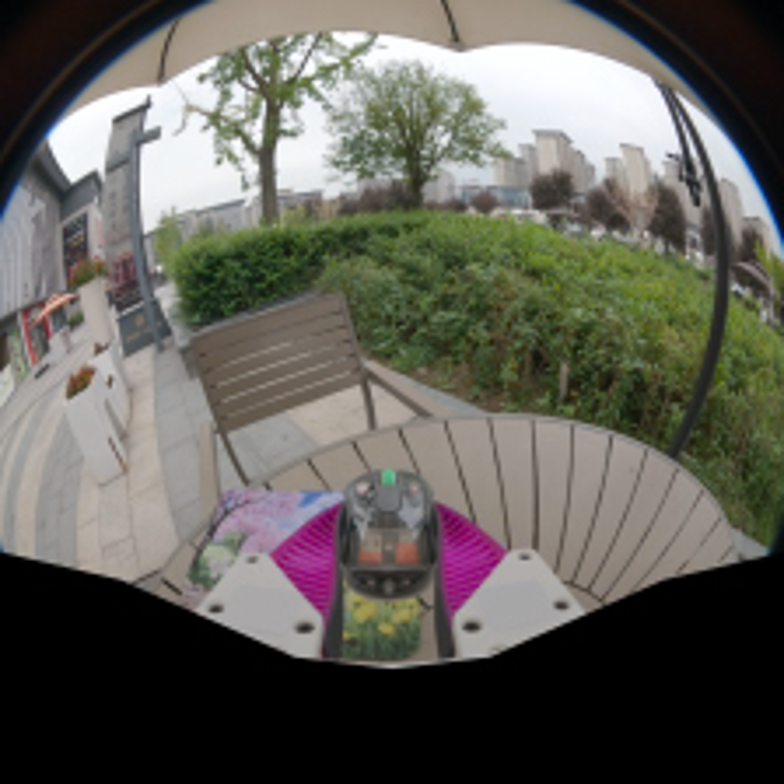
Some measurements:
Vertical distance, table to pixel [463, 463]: 0 centimetres
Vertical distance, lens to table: 31 centimetres
